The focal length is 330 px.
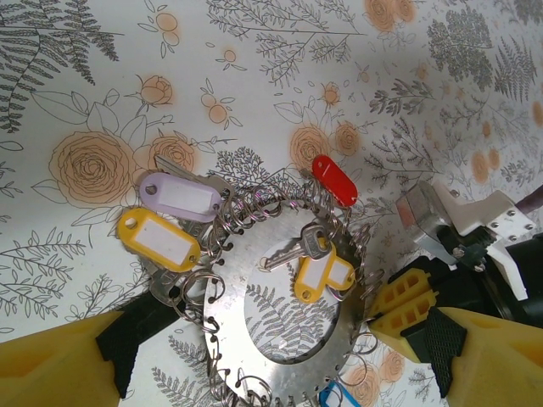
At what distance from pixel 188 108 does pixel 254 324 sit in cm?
14.3

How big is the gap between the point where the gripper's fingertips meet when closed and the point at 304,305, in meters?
0.15

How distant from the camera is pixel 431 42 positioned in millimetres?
357

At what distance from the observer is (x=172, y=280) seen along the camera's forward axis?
187 millimetres

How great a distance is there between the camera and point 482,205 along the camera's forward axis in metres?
0.18

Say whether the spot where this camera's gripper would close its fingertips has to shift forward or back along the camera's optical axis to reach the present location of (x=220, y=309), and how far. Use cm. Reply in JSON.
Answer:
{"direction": "forward", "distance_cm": 10.9}

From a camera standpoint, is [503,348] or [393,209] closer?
[503,348]

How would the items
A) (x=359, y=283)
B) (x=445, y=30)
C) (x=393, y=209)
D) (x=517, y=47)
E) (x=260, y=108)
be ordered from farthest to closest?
(x=517, y=47) > (x=445, y=30) > (x=393, y=209) > (x=359, y=283) > (x=260, y=108)

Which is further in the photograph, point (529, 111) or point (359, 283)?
point (529, 111)

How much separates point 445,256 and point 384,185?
11.3 cm

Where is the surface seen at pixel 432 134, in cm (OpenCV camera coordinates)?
(16.5, -7.3, 34.4)

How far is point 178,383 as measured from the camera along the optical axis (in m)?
0.19

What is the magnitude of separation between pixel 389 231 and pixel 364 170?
0.06 metres

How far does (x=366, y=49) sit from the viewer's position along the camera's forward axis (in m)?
0.30

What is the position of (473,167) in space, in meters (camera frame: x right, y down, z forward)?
(0.235, -0.043, 0.387)

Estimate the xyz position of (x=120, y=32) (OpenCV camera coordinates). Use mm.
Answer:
(-87, -96, 184)

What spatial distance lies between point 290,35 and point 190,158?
129mm

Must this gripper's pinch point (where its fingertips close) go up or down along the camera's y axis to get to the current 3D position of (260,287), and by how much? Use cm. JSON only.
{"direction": "down", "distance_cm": 2.2}

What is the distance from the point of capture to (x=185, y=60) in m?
0.20

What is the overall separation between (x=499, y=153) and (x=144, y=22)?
438 mm

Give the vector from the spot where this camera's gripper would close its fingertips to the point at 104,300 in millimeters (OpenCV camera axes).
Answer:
(-90, 16, 77)

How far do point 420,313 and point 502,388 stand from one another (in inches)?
6.92

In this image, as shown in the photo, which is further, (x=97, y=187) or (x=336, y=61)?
(x=336, y=61)

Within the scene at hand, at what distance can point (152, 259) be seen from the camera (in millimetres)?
181

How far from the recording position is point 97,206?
0.563 ft

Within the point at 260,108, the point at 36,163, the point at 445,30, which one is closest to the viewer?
the point at 36,163

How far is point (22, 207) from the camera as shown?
154 mm
